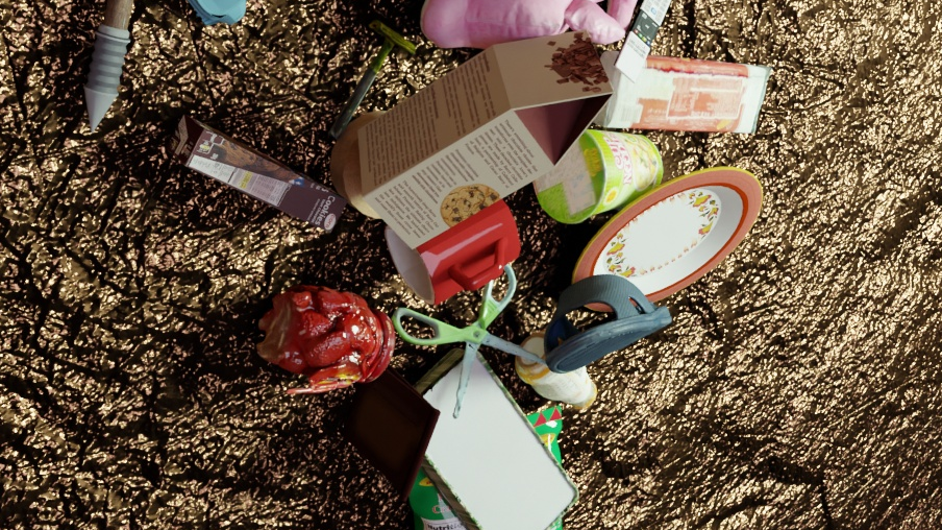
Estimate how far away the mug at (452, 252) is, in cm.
88.3
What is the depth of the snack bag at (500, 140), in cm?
77.3
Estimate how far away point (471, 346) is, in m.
0.942
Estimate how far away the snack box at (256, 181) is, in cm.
78.7
